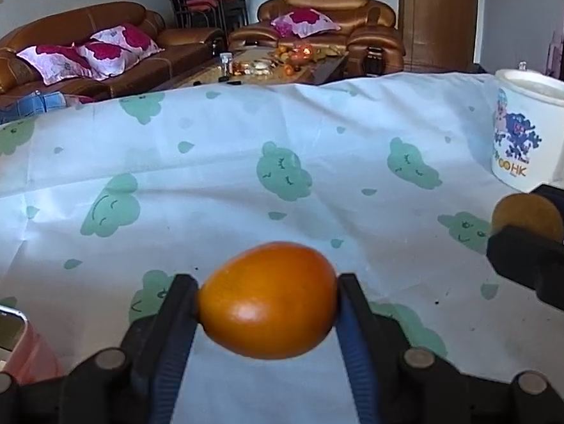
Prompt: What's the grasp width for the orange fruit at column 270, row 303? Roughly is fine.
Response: 38 millimetres

